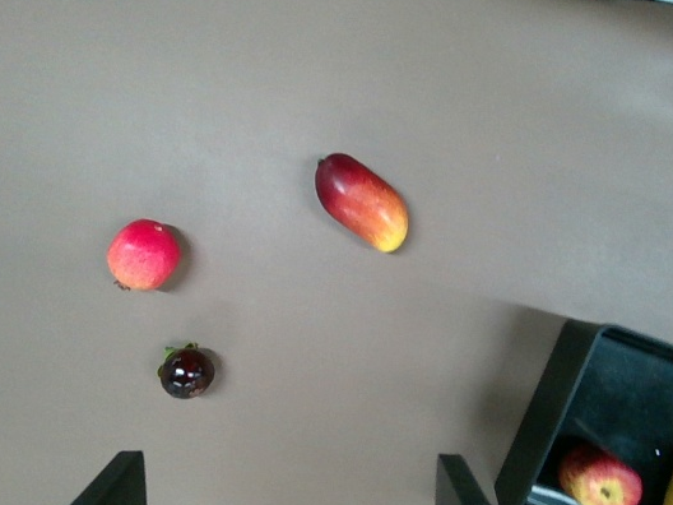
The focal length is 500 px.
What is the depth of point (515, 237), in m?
0.546
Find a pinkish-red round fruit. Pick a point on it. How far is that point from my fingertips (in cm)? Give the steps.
Where the fingertips would meet: at (290, 479), depth ≈ 16.4 cm
Pinkish-red round fruit: at (143, 254), depth ≈ 52.8 cm
Forward = object depth - fingertip depth = 52.8 - 16.4 = 36.4 cm
Right of the fingertips ≈ -18.1 cm
Down from the fingertips ≈ -10.3 cm
Total distance = sqrt(forward^2 + right^2 + down^2) = sqrt(36.4^2 + (-18.1)^2 + (-10.3)^2) = 41.9 cm
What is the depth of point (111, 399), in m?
0.625
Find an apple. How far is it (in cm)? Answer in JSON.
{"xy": [593, 477], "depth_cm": 49.9}
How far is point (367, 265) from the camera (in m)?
0.569
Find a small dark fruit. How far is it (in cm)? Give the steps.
Position in the image: (188, 370)
Edge pixels: (160, 376), (214, 366)
Span in pixels = sqrt((214 - 160)^2 + (376 - 366)^2) = 55 px
Actual span ≈ 6.1 cm
Distance = focal length * actual span / span in pixels = 500 * 6.1 / 55 = 55.5 cm
